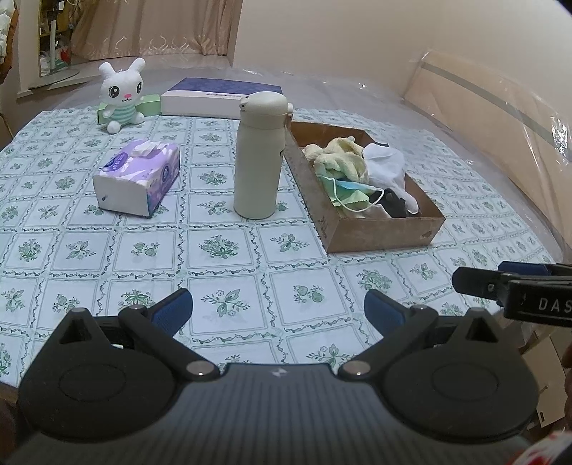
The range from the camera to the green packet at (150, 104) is 62.3 cm.
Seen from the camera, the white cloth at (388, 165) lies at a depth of 46.7 cm.
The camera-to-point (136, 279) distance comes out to 28.5 cm.
